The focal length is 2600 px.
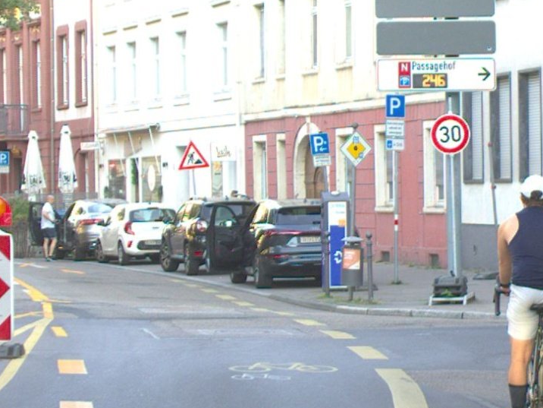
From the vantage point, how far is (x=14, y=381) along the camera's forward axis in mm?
20834

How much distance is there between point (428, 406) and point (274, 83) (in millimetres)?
49757

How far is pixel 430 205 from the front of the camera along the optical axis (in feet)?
182

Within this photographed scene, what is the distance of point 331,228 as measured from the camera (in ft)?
154

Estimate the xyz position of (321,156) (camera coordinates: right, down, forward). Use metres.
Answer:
(1.24, -1.14, 63.80)

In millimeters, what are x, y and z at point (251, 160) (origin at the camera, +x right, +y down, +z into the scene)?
(-539, -1172, 70976)

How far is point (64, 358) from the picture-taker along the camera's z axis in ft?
77.9

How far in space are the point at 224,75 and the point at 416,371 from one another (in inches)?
1984

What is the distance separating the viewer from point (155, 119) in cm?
7942

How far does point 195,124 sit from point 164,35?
14.0ft

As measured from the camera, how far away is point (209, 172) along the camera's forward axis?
75.8 metres

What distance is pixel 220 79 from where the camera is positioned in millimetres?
73653

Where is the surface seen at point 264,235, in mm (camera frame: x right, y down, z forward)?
(-145, 600, 49853)

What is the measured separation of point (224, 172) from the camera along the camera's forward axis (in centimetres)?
7312

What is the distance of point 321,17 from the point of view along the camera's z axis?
208 ft
